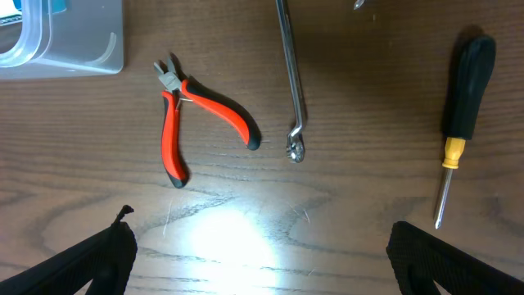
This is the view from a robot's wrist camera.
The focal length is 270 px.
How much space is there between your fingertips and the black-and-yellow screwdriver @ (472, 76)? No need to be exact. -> approx 8 in
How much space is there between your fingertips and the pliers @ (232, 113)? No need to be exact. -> approx 5 in
